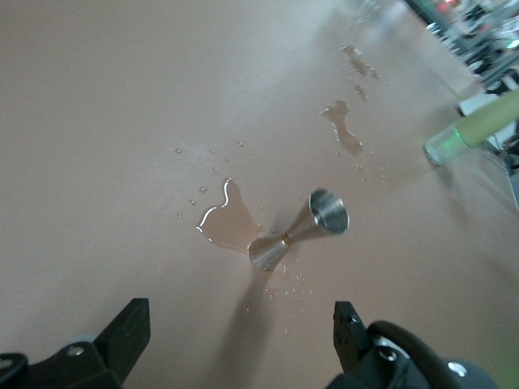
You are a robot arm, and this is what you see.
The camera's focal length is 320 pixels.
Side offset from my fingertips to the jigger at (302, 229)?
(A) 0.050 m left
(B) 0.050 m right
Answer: (B) 0.050 m right
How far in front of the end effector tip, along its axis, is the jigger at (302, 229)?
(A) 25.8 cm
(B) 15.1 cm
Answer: (B) 15.1 cm
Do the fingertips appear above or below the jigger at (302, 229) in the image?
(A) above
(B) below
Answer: (B) below
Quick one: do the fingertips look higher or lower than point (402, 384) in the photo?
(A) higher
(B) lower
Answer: (A) higher
